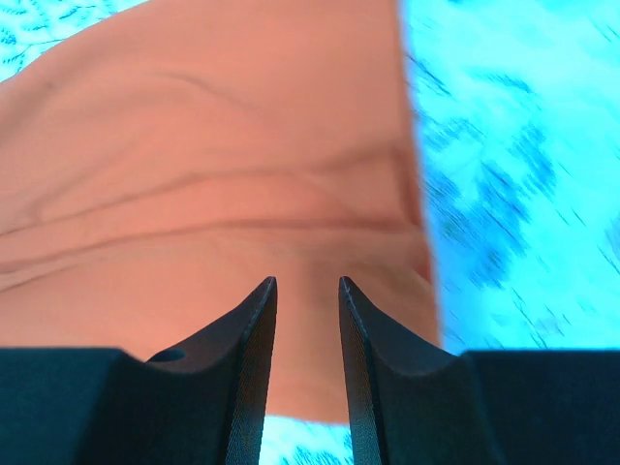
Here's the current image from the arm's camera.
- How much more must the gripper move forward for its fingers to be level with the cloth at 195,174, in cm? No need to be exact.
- approximately 7 cm
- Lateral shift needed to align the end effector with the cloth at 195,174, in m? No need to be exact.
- 0.06 m to the left
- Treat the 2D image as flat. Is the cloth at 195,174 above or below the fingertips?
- above
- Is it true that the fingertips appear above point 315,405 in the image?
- yes
